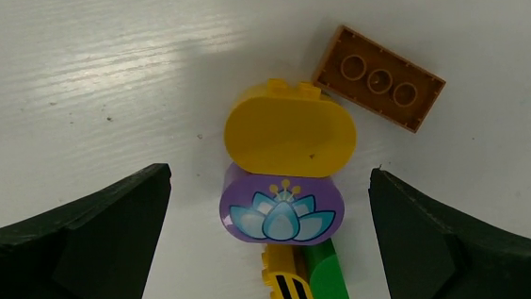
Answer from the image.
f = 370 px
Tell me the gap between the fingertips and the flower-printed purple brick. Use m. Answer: around 0.041 meters
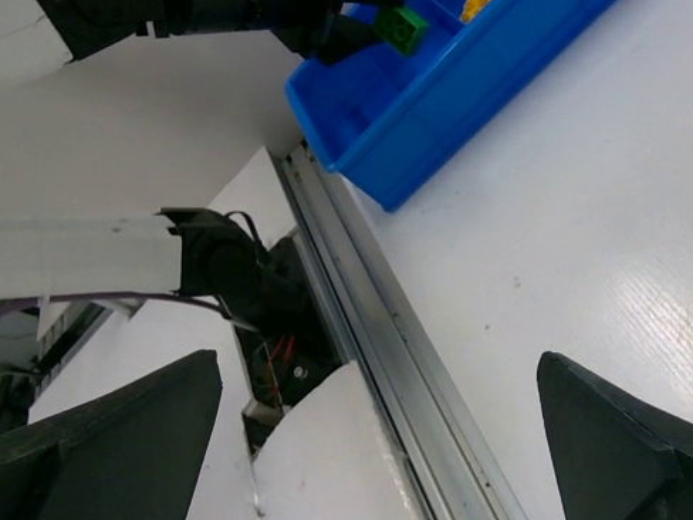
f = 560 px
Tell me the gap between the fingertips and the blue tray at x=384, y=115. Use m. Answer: around 0.358 meters
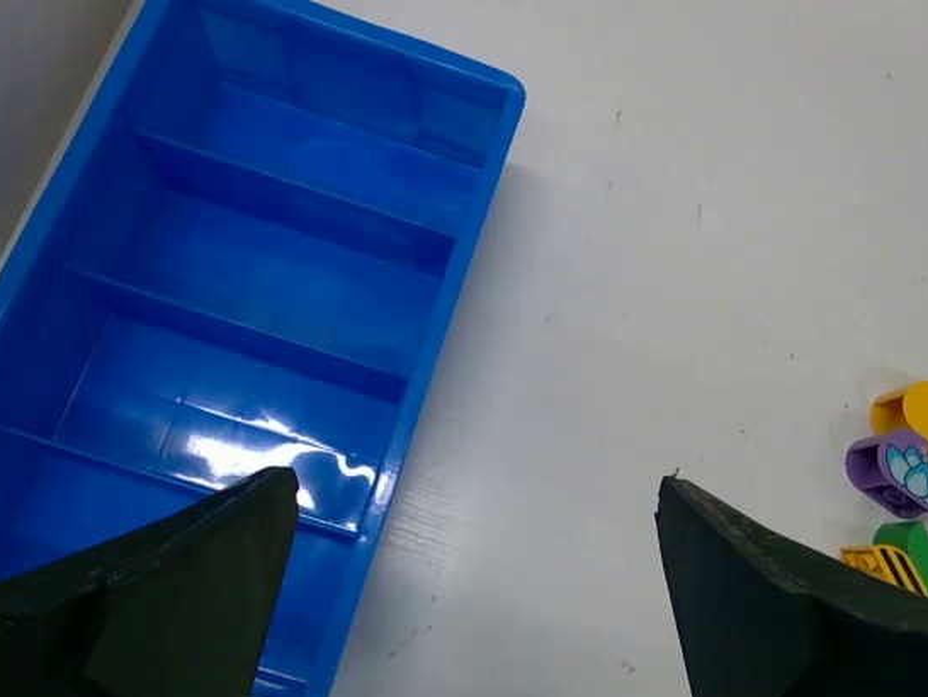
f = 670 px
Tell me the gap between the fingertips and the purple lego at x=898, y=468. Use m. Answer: around 0.347 meters
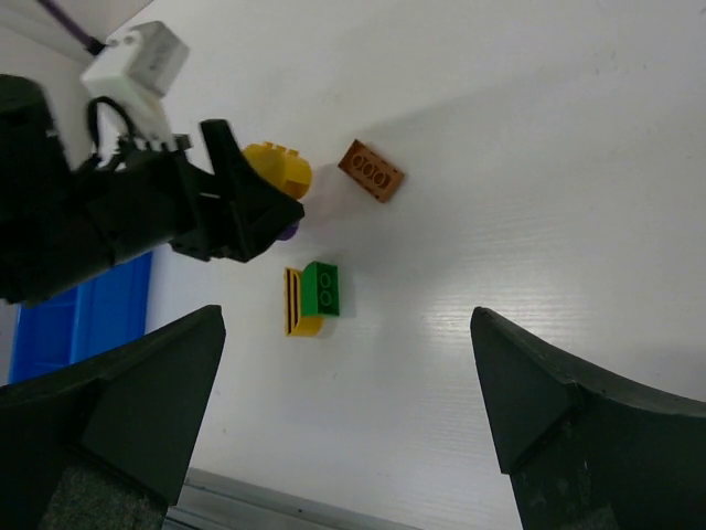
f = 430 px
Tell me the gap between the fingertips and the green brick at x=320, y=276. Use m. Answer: around 0.235 meters
